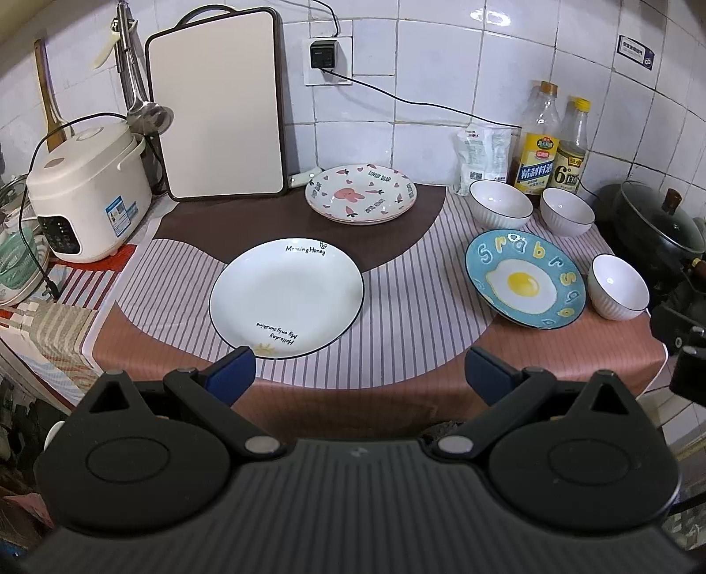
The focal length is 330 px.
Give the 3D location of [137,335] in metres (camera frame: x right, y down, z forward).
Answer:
(-0.311, 0.089, 0.391)

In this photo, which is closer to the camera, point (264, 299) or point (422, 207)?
point (264, 299)

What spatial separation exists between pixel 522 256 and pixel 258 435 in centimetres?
52.5

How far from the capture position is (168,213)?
1.948 feet

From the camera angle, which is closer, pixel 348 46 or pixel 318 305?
pixel 318 305

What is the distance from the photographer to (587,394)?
2.72 inches

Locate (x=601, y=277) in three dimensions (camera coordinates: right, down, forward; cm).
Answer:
(39.7, 0.6, 42.6)

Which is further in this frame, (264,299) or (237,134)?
(237,134)

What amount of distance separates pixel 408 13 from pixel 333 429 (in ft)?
2.144

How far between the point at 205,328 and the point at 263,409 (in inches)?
5.20

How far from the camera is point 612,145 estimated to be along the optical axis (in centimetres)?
54.5

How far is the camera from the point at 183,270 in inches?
18.94

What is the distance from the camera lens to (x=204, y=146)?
0.559m

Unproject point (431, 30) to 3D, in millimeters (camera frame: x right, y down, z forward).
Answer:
(130, -418, 445)

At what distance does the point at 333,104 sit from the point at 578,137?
1.604 feet

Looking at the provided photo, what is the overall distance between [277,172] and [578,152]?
597 millimetres

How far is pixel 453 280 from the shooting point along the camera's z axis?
46.7 centimetres

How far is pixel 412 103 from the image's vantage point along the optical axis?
1.813 ft

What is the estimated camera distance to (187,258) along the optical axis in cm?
50.2

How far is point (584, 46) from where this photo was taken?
1.324 ft

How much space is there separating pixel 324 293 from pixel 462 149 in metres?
0.398
